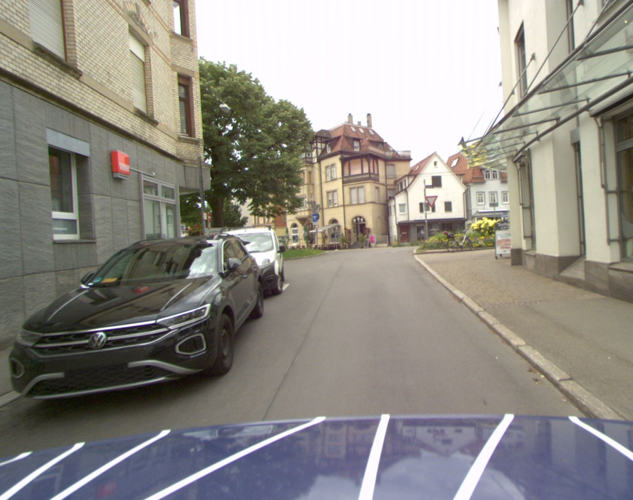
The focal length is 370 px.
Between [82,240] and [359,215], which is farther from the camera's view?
[359,215]

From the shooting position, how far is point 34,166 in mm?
6828

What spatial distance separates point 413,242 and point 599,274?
30.7m

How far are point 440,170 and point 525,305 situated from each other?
117 feet

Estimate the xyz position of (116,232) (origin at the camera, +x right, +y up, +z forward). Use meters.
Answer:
(-4.22, 0.41, 9.05)

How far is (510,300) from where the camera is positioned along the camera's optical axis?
21.6 ft

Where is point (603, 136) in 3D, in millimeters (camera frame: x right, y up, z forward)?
(4631, 1826, 5052)

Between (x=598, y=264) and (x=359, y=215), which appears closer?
(x=598, y=264)

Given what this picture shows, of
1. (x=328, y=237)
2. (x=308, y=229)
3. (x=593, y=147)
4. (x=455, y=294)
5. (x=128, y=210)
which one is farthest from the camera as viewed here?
(x=308, y=229)

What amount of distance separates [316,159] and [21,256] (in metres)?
43.4

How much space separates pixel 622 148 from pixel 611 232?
1.39 meters

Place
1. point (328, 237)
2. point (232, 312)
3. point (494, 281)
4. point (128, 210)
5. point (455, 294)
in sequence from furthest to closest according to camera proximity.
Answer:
point (328, 237)
point (128, 210)
point (494, 281)
point (455, 294)
point (232, 312)

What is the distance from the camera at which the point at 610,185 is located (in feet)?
16.7

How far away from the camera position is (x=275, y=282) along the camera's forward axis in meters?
8.89

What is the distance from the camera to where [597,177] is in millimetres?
5336

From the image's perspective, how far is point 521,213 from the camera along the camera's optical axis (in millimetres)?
9456

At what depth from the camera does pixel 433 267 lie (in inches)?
503

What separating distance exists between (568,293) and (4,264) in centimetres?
937

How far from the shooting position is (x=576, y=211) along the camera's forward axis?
6785mm

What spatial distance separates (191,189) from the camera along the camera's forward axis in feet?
42.7

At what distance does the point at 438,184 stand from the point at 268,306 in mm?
34463

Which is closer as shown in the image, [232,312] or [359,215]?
[232,312]

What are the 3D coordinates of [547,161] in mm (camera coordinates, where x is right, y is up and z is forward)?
(5011, 1912, 7037)
